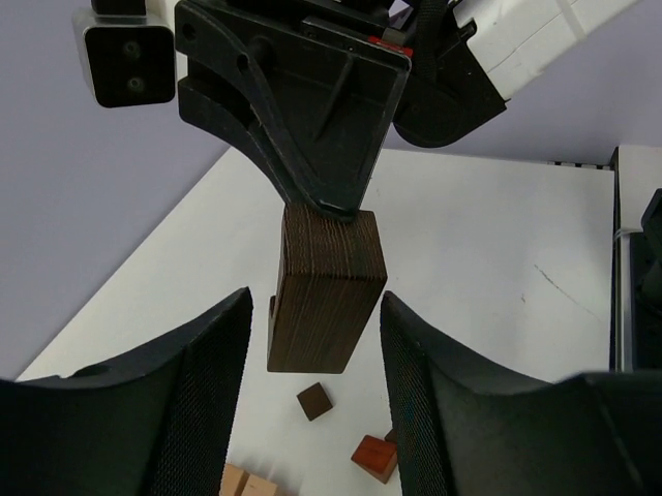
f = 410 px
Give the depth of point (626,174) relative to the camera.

580mm

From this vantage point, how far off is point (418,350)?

91mm

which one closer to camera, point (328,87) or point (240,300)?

Point (240,300)

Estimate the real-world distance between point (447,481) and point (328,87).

148mm

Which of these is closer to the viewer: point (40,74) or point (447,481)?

Point (447,481)

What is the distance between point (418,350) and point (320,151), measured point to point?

81mm

